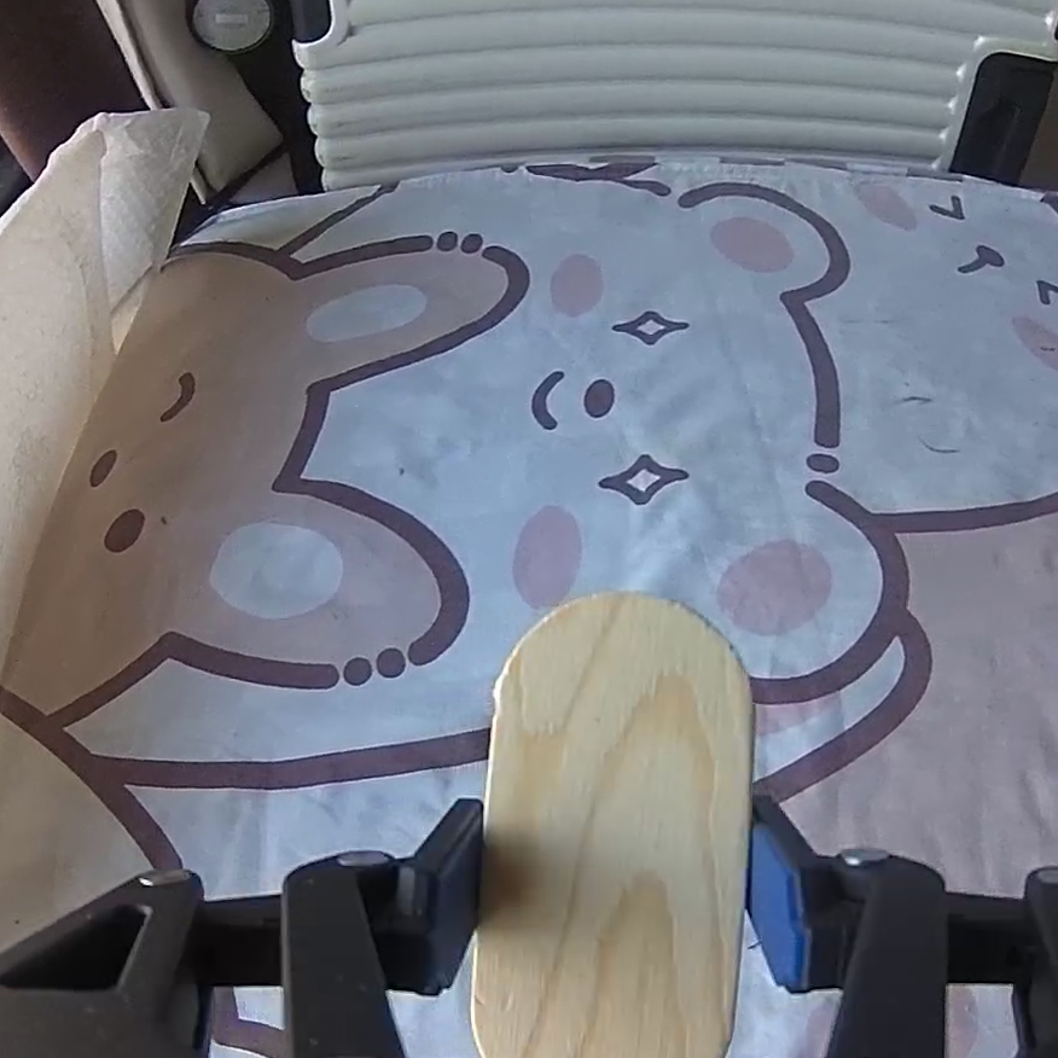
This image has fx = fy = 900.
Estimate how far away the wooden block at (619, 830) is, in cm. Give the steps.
True size ≈ 4.0 cm
Opposite edges: (484, 822), (747, 839)
Size in the image = √((747 - 484)² + (839 - 822)²) = 264 px
Distance from the camera = focal length × true size / size in the image = 900 × 4.0 / 264 = 13.6 cm
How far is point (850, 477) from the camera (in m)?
0.389
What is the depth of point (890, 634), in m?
0.346
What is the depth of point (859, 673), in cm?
33.8
